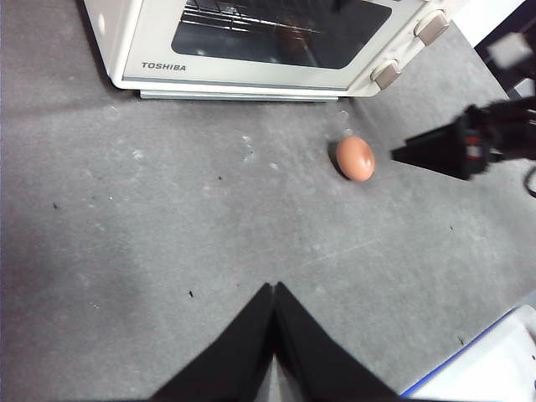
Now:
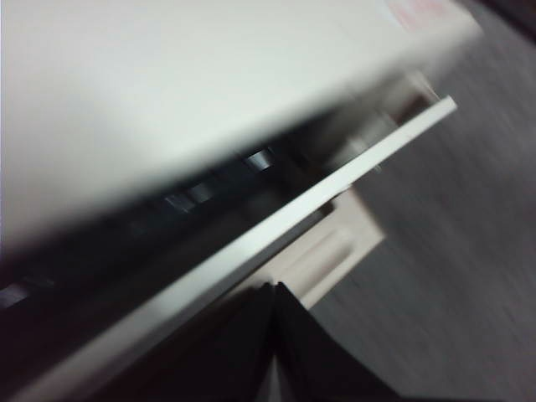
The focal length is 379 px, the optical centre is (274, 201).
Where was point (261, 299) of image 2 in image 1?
on the gripper
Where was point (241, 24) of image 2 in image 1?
out of view
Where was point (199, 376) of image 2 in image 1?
on the gripper
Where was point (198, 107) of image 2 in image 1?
out of view
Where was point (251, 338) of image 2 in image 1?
on the gripper
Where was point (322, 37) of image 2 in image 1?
out of view
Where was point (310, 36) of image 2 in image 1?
out of view
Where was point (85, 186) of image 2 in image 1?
out of view
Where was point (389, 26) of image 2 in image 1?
out of view
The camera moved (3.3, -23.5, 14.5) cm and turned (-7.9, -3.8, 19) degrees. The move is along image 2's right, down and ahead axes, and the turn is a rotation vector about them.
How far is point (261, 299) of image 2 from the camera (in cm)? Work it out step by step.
Same point in image 1: it moves with the camera, so can't triangulate
Depth ≈ 10.6 cm
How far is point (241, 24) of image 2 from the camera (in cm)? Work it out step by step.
Same point in image 1: out of view, so can't triangulate
Depth ≈ 15.1 cm
